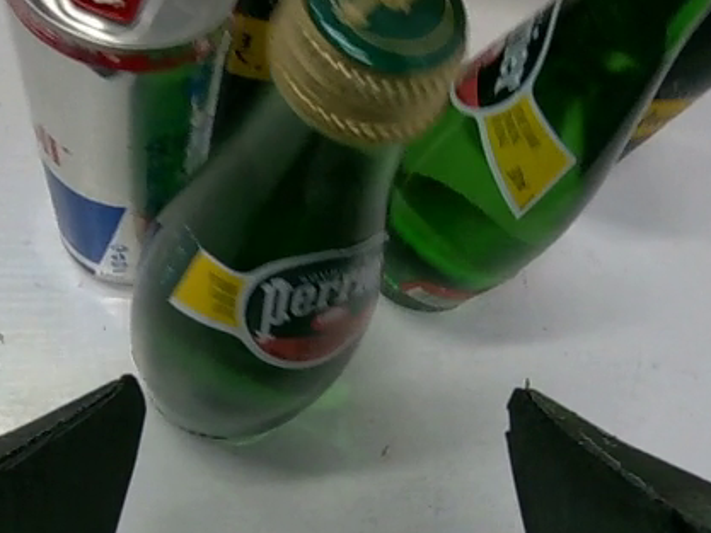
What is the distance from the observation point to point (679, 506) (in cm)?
8.1

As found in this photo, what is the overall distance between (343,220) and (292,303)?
0.99 inches

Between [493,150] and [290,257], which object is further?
[493,150]

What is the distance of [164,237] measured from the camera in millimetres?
159

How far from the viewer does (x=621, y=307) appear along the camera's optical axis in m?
0.327

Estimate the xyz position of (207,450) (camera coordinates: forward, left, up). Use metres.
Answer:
(0.241, 0.055, -0.068)

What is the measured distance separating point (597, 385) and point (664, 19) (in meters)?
0.185

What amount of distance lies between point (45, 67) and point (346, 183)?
8.4cm

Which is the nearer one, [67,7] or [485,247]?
[67,7]

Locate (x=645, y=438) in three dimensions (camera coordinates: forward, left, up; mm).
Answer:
(301, -133, -79)

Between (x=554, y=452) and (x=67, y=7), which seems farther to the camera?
(x=67, y=7)

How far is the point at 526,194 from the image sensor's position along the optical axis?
205 millimetres

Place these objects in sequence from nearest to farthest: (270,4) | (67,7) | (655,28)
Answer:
(67,7) → (655,28) → (270,4)

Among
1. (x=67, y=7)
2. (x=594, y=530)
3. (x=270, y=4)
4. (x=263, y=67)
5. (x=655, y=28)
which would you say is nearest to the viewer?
(x=594, y=530)

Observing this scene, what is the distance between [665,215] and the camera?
36.1cm

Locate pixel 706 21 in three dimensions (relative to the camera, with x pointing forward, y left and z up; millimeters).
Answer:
(233, -119, 83)

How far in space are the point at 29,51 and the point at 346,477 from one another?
178 millimetres

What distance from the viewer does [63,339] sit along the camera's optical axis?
24.2cm

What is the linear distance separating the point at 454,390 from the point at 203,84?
171 millimetres

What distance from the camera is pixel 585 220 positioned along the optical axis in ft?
1.124

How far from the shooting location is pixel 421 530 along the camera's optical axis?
0.829 ft

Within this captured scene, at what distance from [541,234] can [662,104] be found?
3.60 inches

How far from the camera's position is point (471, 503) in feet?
0.864
